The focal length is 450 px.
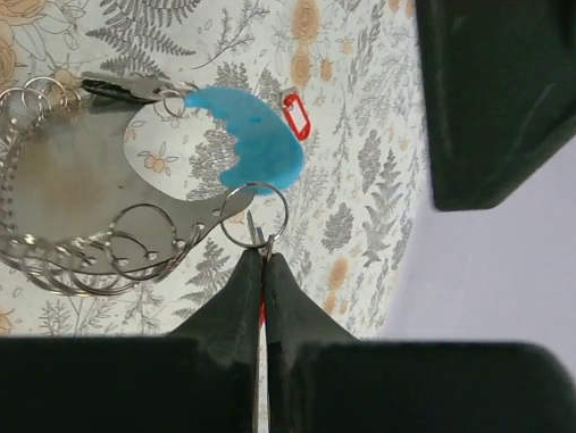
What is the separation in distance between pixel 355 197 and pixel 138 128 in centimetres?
29.8

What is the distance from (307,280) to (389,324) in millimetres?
275

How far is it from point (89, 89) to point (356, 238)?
1.222 feet

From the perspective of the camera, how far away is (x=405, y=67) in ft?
1.761

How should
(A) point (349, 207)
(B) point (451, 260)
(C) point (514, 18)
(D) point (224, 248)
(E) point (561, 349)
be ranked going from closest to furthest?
(C) point (514, 18) → (D) point (224, 248) → (A) point (349, 207) → (E) point (561, 349) → (B) point (451, 260)

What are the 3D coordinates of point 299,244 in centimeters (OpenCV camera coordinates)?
(1.1, 2.9, 45.6)

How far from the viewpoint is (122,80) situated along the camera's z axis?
26.3 centimetres

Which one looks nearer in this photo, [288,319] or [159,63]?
[288,319]

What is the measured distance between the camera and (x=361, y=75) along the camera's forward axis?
46.8 cm

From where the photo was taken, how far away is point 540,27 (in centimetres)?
7.0

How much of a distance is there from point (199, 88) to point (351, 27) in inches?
7.86

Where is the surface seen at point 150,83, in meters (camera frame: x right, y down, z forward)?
(-0.088, -0.085, 0.279)

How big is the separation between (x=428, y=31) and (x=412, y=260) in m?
0.658

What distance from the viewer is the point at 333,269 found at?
525mm

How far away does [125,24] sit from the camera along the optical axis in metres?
0.256

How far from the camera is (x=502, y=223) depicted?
0.634 meters

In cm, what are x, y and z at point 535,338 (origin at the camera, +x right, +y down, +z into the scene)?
(32.1, 15.8, 59.3)

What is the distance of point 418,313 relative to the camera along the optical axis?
685 mm

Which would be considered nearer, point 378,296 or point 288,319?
point 288,319

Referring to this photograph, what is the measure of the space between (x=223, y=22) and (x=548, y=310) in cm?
53.9

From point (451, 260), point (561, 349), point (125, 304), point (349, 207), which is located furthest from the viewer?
point (451, 260)

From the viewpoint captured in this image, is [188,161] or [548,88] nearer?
[548,88]

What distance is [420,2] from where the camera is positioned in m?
0.072
